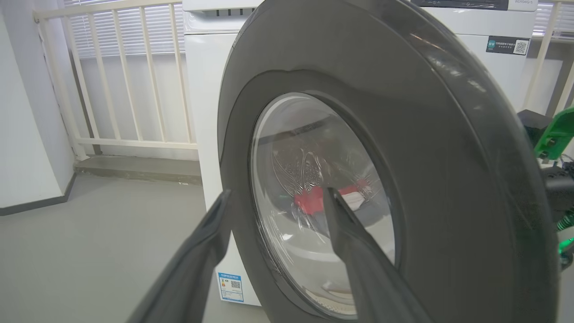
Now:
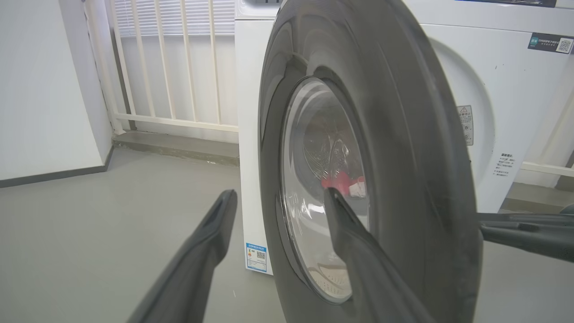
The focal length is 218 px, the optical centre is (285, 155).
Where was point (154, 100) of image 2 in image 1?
[119, 122]
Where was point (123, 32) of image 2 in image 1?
[83, 53]
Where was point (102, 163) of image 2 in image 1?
[61, 193]
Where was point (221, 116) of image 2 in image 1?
[192, 135]
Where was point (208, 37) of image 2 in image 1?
[172, 55]
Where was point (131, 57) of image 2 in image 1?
[92, 78]
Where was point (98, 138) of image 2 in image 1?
[57, 166]
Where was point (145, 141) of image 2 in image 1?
[110, 167]
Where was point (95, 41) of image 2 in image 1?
[52, 63]
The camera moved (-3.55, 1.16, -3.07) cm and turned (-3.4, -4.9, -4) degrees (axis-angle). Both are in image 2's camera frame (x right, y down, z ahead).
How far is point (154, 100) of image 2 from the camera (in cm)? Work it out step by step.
In image 1: (119, 122)
Lens distortion: small
Corrected for the turn = (119, 122) rotated by (3.4, 4.9, 4) degrees = (148, 101)
Parallax in x = 148 - 154 = -6 px, too small to triangulate
Estimated depth ≈ 148.4 cm
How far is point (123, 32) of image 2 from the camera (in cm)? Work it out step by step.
In image 1: (83, 53)
Lens distortion: too large to triangulate
Estimated depth ≈ 132.8 cm
